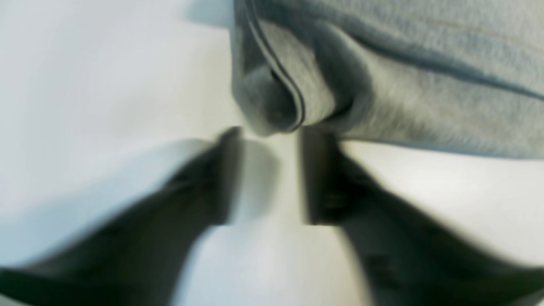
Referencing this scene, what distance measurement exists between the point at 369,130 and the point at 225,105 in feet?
0.263

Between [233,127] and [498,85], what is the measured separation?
0.164 meters

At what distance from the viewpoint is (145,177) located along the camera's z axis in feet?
0.406

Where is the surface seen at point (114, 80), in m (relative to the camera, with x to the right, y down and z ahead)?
(-0.093, -0.043, 0.131)

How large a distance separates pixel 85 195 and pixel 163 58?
0.284 feet

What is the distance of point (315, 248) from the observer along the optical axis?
12.2 centimetres

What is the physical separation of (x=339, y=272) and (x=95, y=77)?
174 mm

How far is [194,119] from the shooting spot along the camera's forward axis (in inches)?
5.12

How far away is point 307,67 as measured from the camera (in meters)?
0.122

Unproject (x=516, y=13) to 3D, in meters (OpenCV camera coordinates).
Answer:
(0.170, -0.101, 0.159)

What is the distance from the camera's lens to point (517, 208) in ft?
0.441

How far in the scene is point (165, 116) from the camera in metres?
0.129

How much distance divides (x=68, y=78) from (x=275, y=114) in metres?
0.120

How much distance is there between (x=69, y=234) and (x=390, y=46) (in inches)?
7.96

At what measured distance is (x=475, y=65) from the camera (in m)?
0.140

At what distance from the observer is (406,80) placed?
0.419 ft

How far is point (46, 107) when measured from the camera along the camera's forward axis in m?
0.127

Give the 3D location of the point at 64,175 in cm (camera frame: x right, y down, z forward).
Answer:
(-11.3, 1.1, 12.2)
